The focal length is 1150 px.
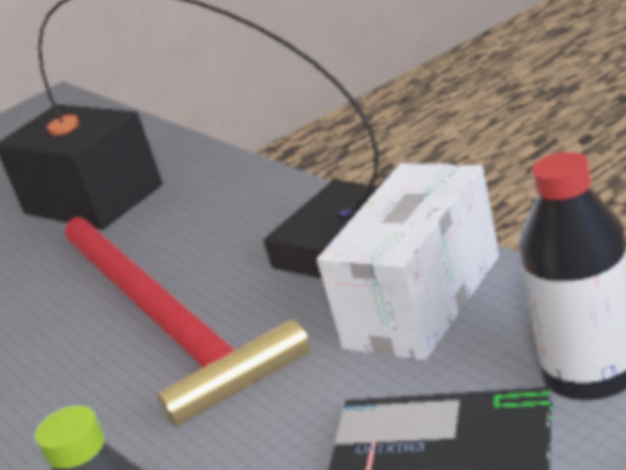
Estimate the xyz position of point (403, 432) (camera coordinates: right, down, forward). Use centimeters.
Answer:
(5.5, 12.1, 70.3)

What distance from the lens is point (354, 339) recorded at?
80.4cm

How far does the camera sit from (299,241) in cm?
89.9

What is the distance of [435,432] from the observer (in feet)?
2.286

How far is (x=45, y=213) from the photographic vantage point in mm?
1120

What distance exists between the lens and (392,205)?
816 mm

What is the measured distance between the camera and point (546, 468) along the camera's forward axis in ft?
2.130

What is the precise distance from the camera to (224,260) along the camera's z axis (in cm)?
96.7

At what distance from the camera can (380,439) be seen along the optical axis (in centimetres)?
70.3

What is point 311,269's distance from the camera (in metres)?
0.901
